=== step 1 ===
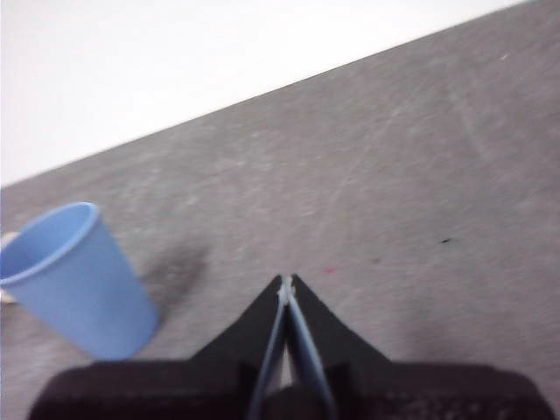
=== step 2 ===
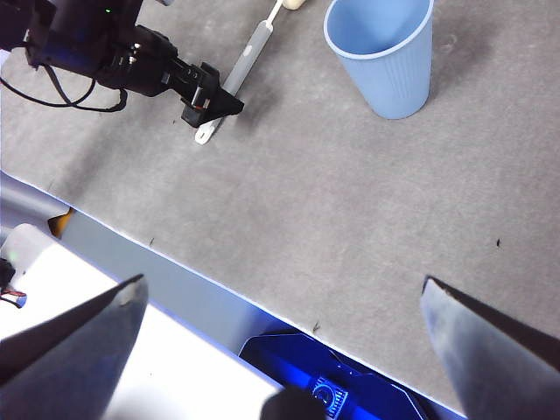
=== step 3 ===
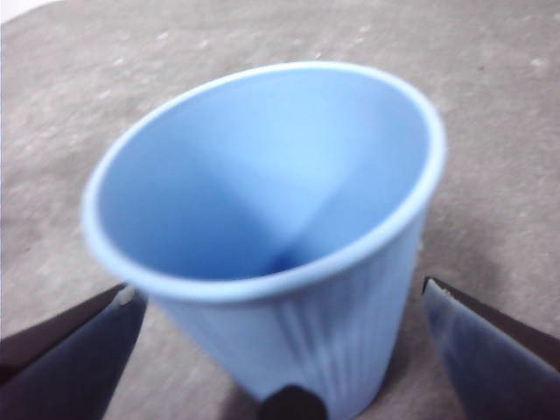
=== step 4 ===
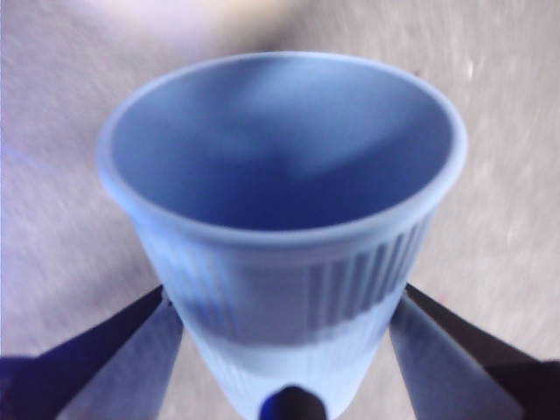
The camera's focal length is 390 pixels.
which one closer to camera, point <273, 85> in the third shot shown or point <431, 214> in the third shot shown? Point <273, 85> in the third shot shown is closer to the camera.
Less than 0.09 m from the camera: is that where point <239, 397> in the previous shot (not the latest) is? No
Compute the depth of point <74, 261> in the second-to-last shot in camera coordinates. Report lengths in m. 0.234 m.
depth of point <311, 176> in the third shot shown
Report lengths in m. 0.136 m from the camera.
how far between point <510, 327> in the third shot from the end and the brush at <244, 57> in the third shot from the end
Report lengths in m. About 0.448 m.
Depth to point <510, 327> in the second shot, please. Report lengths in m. Looks like 0.096 m.
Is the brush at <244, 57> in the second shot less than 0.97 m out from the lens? Yes
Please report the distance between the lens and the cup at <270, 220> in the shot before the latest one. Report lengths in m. It's about 0.152 m away.
